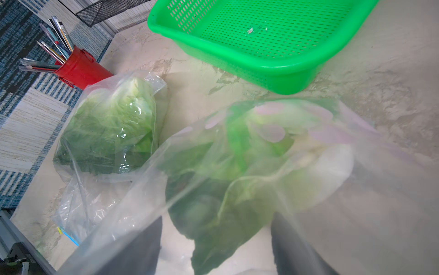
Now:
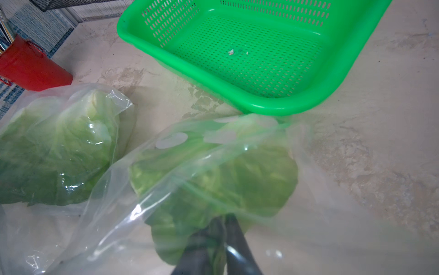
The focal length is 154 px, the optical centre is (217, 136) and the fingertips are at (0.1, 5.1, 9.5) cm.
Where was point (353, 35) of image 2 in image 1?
out of view
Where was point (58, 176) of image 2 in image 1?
[115, 140]
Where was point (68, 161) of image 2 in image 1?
[122, 128]
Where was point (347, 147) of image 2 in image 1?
[384, 90]
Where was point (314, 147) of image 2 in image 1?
[345, 96]
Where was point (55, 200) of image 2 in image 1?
[115, 159]
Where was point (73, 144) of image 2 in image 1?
[124, 116]
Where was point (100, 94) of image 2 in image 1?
[139, 77]
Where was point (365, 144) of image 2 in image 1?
[407, 84]
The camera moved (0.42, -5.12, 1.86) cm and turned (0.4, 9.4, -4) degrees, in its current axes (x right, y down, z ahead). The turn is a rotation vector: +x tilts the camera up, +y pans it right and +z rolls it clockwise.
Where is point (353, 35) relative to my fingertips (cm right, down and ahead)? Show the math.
In image 1: out of view, so can't triangulate
Depth by eye ~ 16.7 cm
Right of the camera ~ 14.8 cm
Down from the camera ~ -10.2 cm
Offset = (right, down, depth) - fingertips = (14.8, -10.2, 16.7) - (0.1, 5.1, 9.5) = (14.7, -15.3, 7.2) cm
Between the fingers? no
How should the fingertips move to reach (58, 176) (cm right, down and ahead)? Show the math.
In image 1: (115, 140)
Lens distortion: small
Corrected for the turn = (115, 140) rotated by (-0.4, -9.4, 4) degrees = (74, 133)
Disparity in y = 133 - 176 = -43 px
Pixels from centre = 133 - 136 = -3 px
Depth = (focal length * move down - pixels from centre * move ahead) / disparity = (154 * (-5.12) - (-3) * 1.86) / (-43) = (-788.48 - (-5.58)) / (-43) = -782.9 / (-43) = 18.2 cm
Right of the camera ~ -18.8 cm
Down from the camera ~ 4.4 cm
Offset = (right, down, depth) - fingertips = (-18.8, 4.4, 18.2) - (0.1, 5.1, 9.5) = (-18.9, -0.7, 8.7) cm
Between the fingers? no
